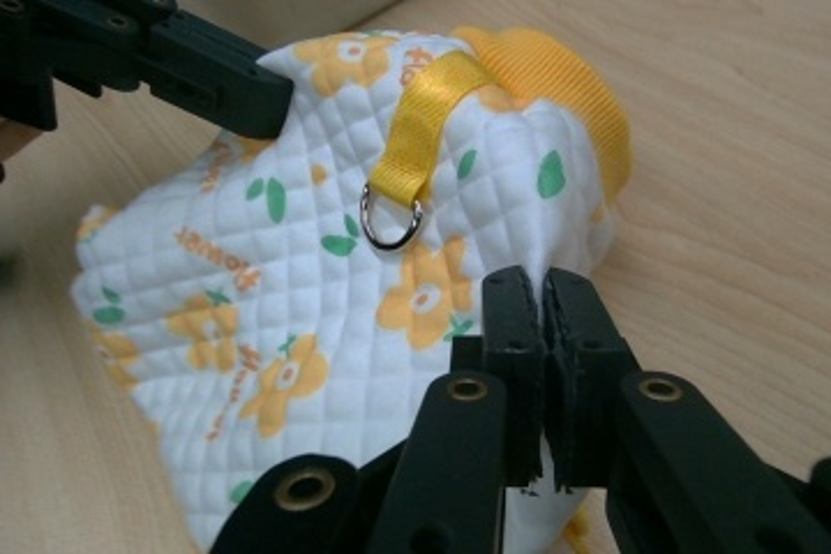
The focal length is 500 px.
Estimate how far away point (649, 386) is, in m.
0.070
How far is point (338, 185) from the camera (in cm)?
14.6
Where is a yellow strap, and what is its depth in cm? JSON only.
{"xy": [453, 75], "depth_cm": 11.7}
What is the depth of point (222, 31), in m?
0.160
